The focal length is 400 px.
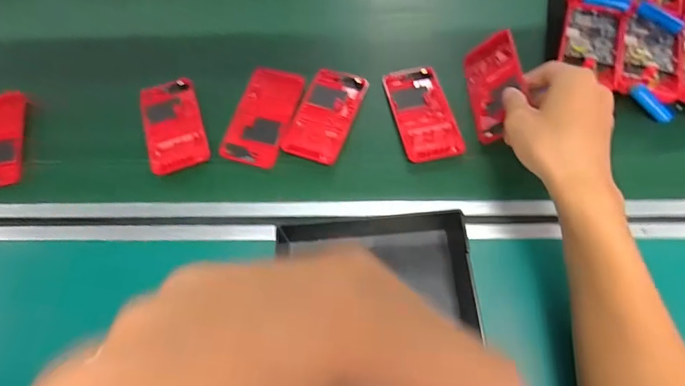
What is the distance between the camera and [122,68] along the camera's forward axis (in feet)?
2.376

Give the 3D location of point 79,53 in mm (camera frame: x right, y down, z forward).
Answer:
(-433, -230, 656)

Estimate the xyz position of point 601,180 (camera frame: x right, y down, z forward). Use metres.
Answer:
(0.194, -0.009, 0.299)

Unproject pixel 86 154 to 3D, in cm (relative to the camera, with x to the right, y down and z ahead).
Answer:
(-45.1, -6.8, 70.2)

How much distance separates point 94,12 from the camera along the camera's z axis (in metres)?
0.667

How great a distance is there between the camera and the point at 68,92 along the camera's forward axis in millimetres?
656

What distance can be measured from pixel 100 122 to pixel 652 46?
0.830 m

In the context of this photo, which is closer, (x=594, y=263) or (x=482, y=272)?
(x=594, y=263)

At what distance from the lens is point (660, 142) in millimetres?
471

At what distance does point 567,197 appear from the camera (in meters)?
0.303

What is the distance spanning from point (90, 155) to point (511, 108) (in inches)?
27.28

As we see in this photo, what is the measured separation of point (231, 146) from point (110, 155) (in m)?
0.434

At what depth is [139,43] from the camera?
738 millimetres

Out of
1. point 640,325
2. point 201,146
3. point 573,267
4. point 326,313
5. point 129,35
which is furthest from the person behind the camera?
point 129,35

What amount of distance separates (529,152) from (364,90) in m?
0.205

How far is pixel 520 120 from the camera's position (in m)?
0.343

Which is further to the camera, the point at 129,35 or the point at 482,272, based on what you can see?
the point at 129,35

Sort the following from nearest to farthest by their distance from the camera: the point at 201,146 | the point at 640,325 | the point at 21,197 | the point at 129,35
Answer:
the point at 640,325 → the point at 201,146 → the point at 21,197 → the point at 129,35

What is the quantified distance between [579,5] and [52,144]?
79.1 centimetres

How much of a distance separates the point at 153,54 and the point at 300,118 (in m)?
0.481

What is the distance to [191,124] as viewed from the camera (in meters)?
0.456

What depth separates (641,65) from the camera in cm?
44.2
